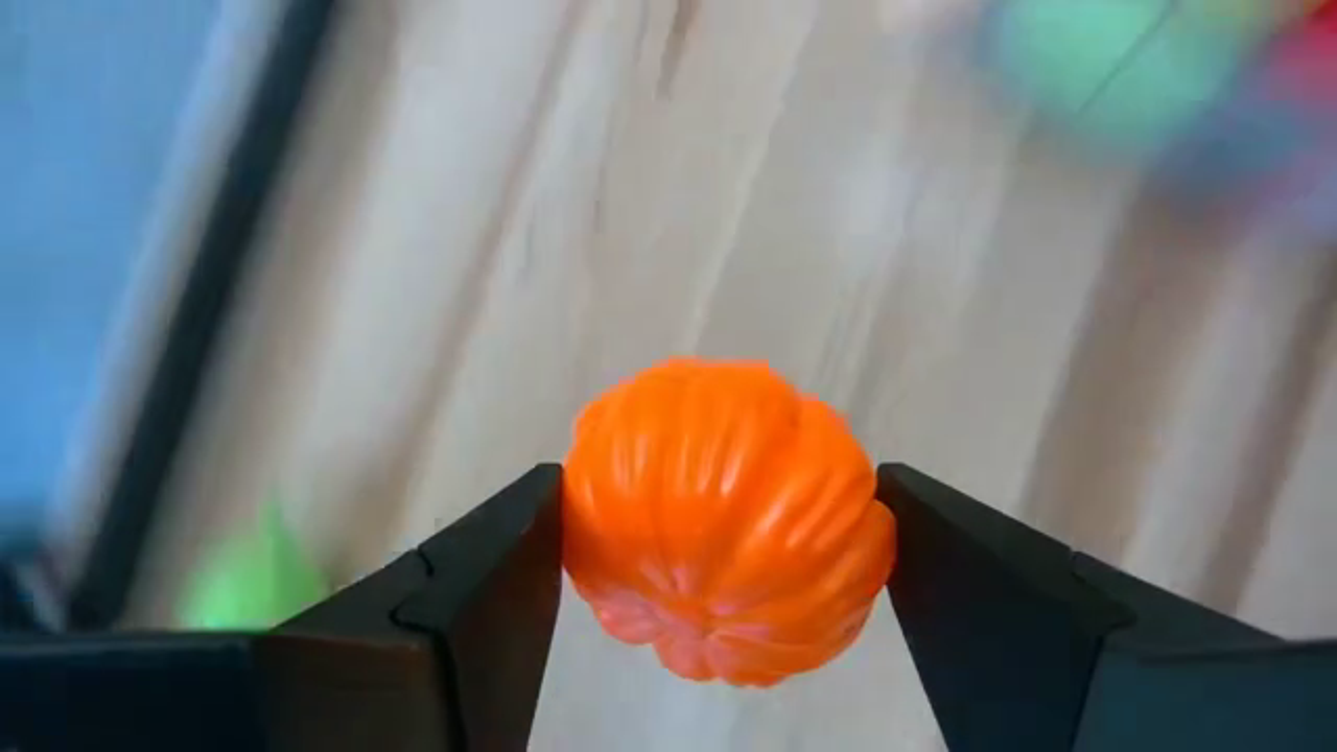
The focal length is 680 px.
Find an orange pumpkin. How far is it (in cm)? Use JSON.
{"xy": [732, 529], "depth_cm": 8.8}
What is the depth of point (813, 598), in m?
0.088
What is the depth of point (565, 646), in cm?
25.6
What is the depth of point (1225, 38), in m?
0.247
